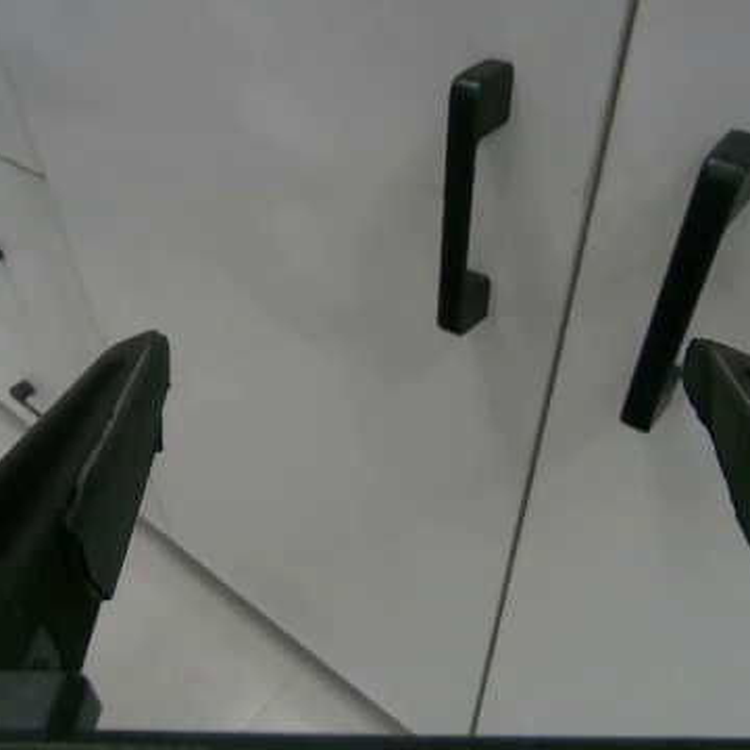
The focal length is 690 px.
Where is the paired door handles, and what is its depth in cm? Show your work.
Location: (459, 198)
Edges: (454, 334), (484, 60)
Size in pixels = √((484 - 454)² + (334 - 60)²) = 276 px
Real size ≈ 10.4 cm
Distance = focal length × real size / size in pixels = 690 × 10.4 / 276 = 26.0 cm
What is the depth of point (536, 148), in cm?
24.2
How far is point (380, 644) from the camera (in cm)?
56.1
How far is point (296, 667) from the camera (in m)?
0.770
